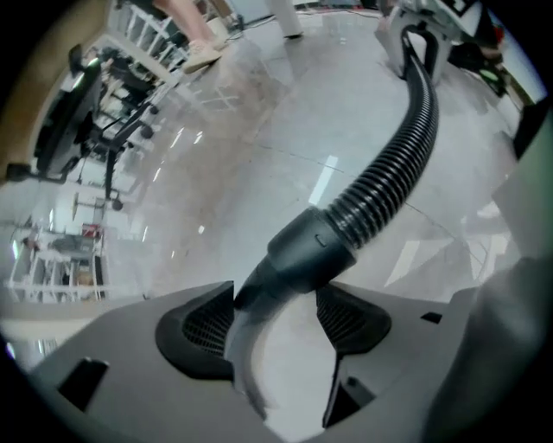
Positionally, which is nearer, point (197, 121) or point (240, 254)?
point (240, 254)

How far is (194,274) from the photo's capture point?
15.7 cm

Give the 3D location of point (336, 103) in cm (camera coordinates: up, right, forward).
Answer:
(14.9, 7.7, 12.6)

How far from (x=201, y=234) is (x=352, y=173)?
0.634ft

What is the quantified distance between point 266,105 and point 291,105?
0.042m

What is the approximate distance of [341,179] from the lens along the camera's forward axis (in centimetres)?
11.3

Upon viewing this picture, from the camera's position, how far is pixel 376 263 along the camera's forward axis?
0.303 ft

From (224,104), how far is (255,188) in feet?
0.732

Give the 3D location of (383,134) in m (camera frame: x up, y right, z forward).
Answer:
(0.092, 0.116, 0.103)

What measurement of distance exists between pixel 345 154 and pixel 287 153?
62 mm

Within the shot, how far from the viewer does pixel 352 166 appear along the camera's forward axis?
111 mm

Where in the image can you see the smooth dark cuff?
(311, 251)

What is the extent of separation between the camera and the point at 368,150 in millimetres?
107

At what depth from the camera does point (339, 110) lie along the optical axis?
0.405 feet

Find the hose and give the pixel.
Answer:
(397,156)

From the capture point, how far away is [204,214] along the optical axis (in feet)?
0.544

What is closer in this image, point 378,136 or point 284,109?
point 378,136

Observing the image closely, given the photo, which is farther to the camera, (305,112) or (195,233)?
(195,233)

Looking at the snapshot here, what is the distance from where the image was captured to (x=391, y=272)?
86mm
